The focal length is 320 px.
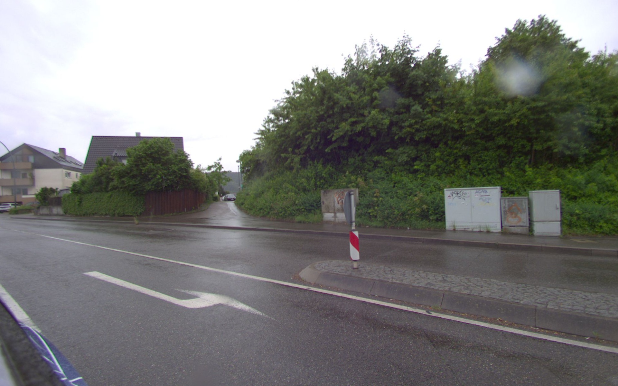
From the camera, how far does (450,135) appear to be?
1481 cm

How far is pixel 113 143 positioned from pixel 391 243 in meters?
39.2

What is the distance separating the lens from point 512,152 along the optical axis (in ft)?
46.2

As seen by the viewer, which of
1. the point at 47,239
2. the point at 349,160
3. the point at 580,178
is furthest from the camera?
the point at 349,160

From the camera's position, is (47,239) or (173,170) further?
(173,170)

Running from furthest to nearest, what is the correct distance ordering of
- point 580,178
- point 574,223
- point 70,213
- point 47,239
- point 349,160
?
1. point 70,213
2. point 349,160
3. point 47,239
4. point 580,178
5. point 574,223

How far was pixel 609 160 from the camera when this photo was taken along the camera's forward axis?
13.1m

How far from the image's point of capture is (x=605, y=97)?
13.7 m

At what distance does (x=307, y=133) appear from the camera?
18074mm

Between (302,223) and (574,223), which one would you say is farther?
(302,223)

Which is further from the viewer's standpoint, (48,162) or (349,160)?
(48,162)

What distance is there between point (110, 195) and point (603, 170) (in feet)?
92.5

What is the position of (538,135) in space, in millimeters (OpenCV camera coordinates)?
(9776, -2263, 13369)

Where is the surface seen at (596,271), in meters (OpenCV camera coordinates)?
(9.51, 2.51, 10.43)

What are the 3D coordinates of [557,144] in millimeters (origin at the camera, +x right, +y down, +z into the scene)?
(10034, -1824, 12723)

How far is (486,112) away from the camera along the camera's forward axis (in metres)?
13.6

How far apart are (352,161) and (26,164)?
62.0 meters

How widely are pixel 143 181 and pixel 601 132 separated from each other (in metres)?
25.3

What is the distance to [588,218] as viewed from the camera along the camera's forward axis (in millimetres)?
10528

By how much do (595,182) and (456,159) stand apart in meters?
5.19

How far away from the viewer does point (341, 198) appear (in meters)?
15.1

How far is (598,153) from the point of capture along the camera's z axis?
13482 millimetres

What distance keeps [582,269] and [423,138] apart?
775 centimetres
